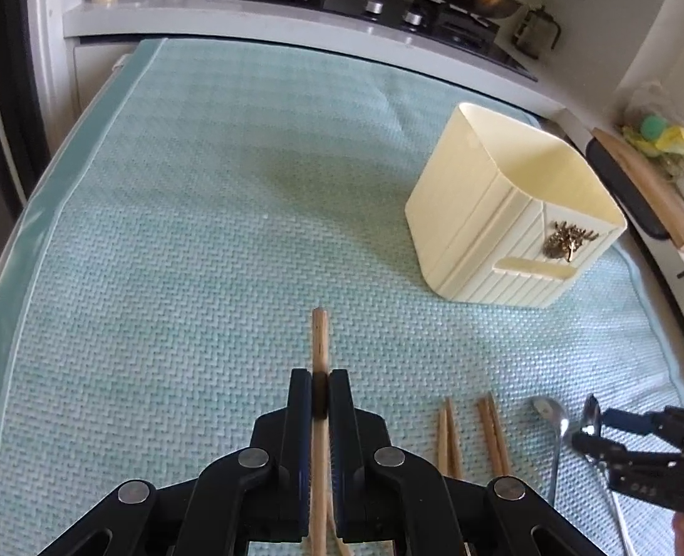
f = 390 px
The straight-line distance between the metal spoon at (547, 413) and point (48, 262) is 0.429 m.
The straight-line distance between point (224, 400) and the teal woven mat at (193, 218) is 0.154 m.
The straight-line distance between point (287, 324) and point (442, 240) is 0.141 m.
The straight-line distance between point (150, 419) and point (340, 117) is 0.413 m.
